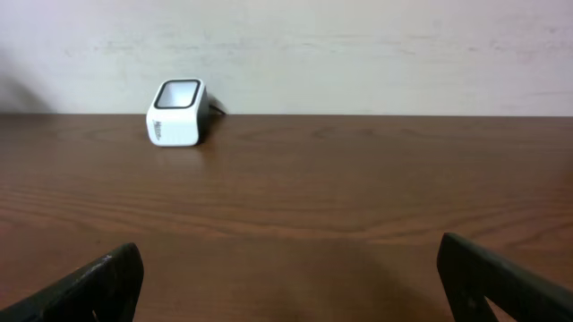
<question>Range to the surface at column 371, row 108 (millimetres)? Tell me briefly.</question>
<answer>Maybe 591 millimeters.</answer>
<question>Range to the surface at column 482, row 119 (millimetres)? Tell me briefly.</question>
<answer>Maybe 561 millimeters.</answer>
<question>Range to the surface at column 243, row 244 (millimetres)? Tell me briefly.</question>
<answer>Maybe 313 millimeters.</answer>
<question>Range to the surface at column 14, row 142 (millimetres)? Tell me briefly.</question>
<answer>Maybe 543 millimeters.</answer>
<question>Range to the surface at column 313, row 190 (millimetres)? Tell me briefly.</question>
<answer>Maybe 389 millimeters.</answer>
